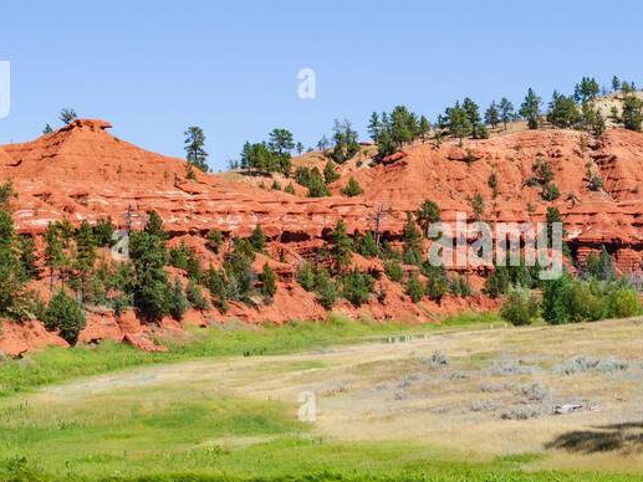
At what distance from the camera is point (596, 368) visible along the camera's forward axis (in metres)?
64.8

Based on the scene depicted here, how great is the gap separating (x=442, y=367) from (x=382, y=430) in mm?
21789

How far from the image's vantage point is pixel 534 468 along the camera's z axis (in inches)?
1532

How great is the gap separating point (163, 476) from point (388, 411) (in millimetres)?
15066

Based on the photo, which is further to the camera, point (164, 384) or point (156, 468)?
point (164, 384)

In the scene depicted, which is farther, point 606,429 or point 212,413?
point 212,413

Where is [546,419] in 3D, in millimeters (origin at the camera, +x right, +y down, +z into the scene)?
(9970, 7954, 48029)

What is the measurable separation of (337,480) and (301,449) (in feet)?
23.7

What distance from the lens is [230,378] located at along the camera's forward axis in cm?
7781

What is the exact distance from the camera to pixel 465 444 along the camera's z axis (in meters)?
44.6

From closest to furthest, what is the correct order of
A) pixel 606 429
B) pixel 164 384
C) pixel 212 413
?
pixel 606 429, pixel 212 413, pixel 164 384

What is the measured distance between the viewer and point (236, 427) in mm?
55631

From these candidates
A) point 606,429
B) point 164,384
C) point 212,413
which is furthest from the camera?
point 164,384

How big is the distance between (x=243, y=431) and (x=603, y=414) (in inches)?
699

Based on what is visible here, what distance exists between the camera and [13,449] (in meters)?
52.8

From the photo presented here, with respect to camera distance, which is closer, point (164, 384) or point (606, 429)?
point (606, 429)

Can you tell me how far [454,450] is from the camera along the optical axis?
1723 inches

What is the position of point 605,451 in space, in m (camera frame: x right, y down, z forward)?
(10.49, 7.85, 39.74)

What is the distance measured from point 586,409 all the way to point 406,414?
360 inches

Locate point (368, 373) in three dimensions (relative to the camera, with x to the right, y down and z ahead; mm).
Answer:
(3125, 8738, 72710)

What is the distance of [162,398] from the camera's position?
66.8 m

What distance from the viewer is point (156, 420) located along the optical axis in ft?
195

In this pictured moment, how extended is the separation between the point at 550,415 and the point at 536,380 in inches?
481
